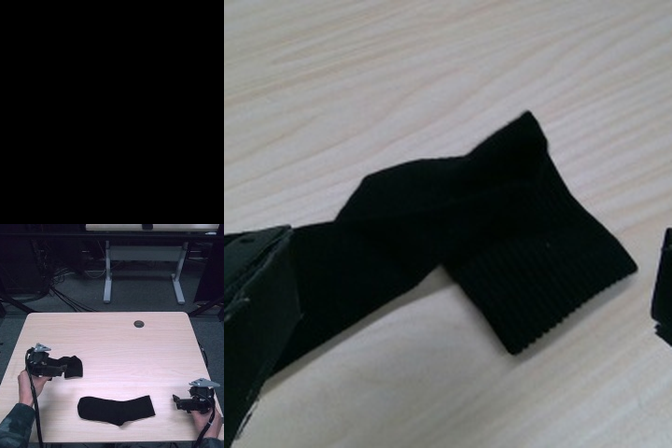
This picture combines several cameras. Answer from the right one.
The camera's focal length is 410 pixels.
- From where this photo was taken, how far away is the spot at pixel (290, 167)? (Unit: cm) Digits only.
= 19.5
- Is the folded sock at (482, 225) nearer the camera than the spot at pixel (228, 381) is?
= No
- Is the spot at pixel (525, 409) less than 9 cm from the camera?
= No
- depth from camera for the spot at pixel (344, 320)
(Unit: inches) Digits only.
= 6.4
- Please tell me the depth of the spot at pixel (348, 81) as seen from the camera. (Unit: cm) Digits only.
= 22.2
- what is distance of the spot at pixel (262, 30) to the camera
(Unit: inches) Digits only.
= 9.2
